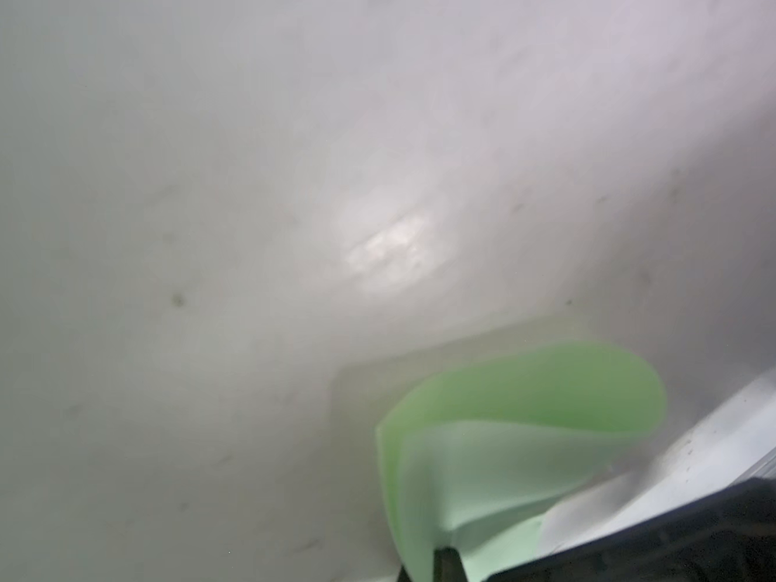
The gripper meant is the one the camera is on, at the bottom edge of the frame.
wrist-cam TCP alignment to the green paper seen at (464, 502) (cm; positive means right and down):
(+0.6, -1.5)
